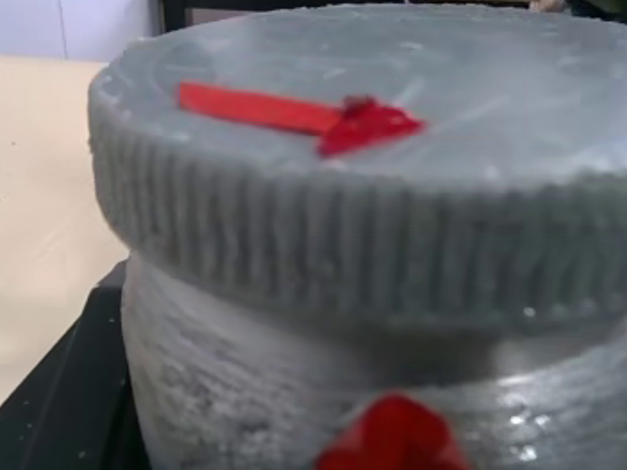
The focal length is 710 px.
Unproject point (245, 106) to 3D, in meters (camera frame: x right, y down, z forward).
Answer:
(-0.006, -0.011, 0.061)

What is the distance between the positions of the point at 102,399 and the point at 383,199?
3.3cm

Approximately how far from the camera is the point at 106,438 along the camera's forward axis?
2.42 inches

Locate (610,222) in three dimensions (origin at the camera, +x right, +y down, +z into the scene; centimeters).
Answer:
(2.3, -0.1, 5.4)

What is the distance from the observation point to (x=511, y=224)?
0.05 m

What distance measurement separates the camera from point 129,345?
0.204ft

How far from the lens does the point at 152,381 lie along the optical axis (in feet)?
0.20

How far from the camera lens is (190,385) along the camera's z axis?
2.26 inches

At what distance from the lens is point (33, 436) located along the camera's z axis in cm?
6.2

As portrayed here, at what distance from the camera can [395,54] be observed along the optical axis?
67mm

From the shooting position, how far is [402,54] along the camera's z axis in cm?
6.8

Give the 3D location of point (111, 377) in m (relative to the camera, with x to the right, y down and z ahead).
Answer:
(-0.019, 0.014, 0.067)

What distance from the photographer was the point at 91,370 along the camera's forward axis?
0.223 feet
